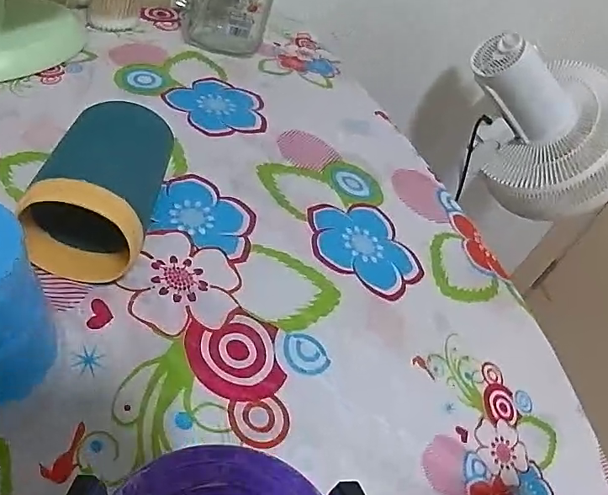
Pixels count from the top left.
The point at (x=37, y=243) is at a depth of 0.25 metres.
From where the picture was taken, the point at (x=510, y=365) is about 0.32 metres away.
When the point at (x=605, y=412) and the point at (x=536, y=411) are compared by camera distance, the farther is the point at (x=605, y=412).
Depth-wise, the point at (x=327, y=316) exceeds the point at (x=112, y=402) by 0.08 metres.
Relative to the camera, the point at (x=310, y=30) sits at a depth of 0.67 metres.
The point at (x=310, y=30) lies at a distance from the point at (x=37, y=243) of about 0.54 metres.
